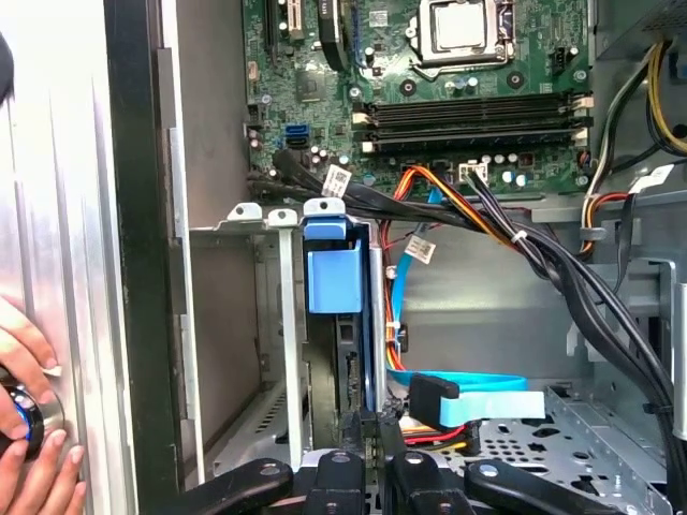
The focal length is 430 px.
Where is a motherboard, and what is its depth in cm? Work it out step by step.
Pixel: (376, 88)
Opposite edges: (248, 98), (590, 98)
Size in pixels = 590 - 248 = 342 px
True size ≈ 23.8 cm
Distance = focal length · true size / size in pixels = 430 · 23.8 / 342 = 29.9 cm
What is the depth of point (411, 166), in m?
0.280
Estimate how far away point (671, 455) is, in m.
0.187
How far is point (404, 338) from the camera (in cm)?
29.0
